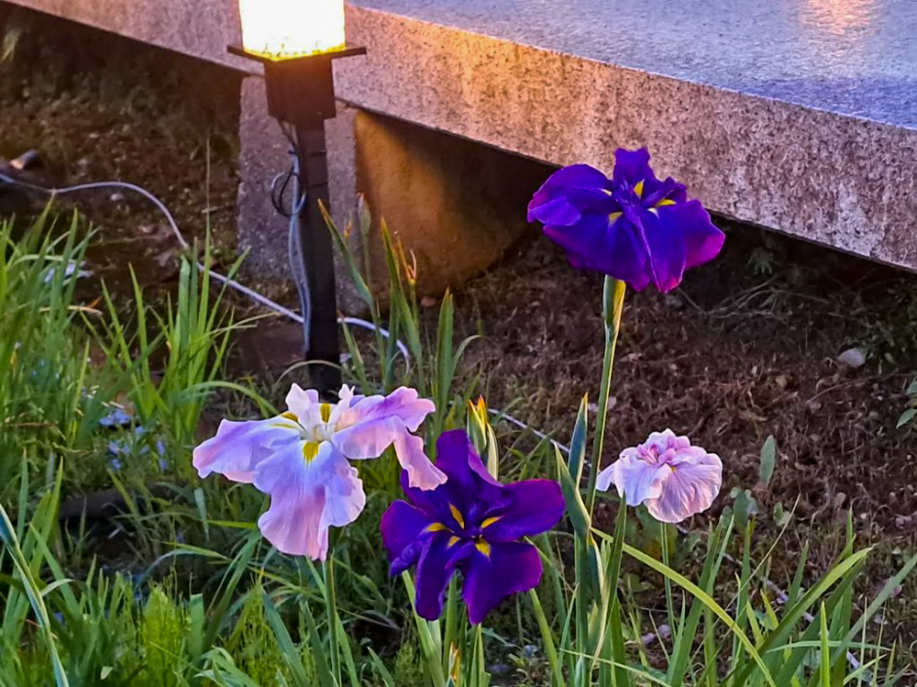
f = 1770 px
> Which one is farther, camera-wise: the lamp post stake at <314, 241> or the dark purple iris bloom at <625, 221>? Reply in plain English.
I'd go with the lamp post stake.
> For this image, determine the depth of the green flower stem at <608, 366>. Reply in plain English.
Depth: 118.5 centimetres.
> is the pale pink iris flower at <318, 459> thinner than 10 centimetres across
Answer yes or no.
No.
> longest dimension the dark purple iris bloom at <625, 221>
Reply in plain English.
That's around 12.4 centimetres.
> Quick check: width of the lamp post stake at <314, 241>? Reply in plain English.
Somewhere near 4.1 centimetres.
